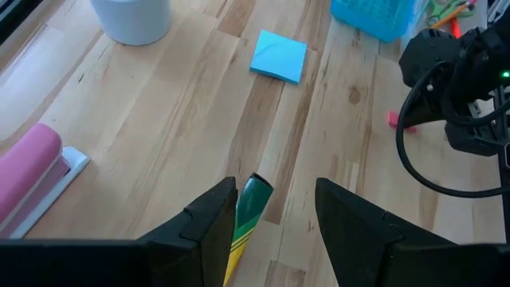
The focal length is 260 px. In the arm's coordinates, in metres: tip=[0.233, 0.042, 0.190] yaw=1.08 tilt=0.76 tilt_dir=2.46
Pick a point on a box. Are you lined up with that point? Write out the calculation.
Box: pixel (249, 209)
Going straight down, the gripper lands at: (242, 224)
Gap right in the image ~ 0.005 m
Gap up in the image ~ 0.014 m
Image right, in the arm's axes = (cos(yaw), sin(yaw)) = (cos(1.08), sin(1.08)) = (0.471, 0.882)
Image up, in the arm's axes = (-sin(yaw), cos(yaw)) = (-0.882, 0.471)
Move = gap right * image right + gap up * image up = 0.005 * (0.471, 0.882) + 0.014 * (-0.882, 0.471) = (-0.010, 0.011) m
Target = tip + move = (0.233, 0.042) + (-0.010, 0.011) = (0.223, 0.053) m
Distance to move = sqrt((-0.010)**2 + 0.011**2) = 0.015 m
Lined up (within 0.02 m)? 0.015 < 0.02, so yes
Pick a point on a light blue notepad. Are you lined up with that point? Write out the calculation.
Light blue notepad: pixel (278, 55)
Going straight down, the gripper lands at: (242, 224)
Gap right in the image ~ 0.058 m
Gap up in the image ~ 0.257 m
Image right, in the arm's axes = (cos(yaw), sin(yaw)) = (cos(1.08), sin(1.08)) = (0.471, 0.882)
Image up, in the arm's axes = (-sin(yaw), cos(yaw)) = (-0.882, 0.471)
Move = gap right * image right + gap up * image up = 0.058 * (0.471, 0.882) + 0.257 * (-0.882, 0.471) = (-0.199, 0.172) m
Target = tip + move = (0.233, 0.042) + (-0.199, 0.172) = (0.034, 0.214) m
Distance to move = sqrt((-0.199)**2 + 0.172**2) = 0.263 m
Lined up (within 0.02 m)? 0.263 >= 0.02, so no
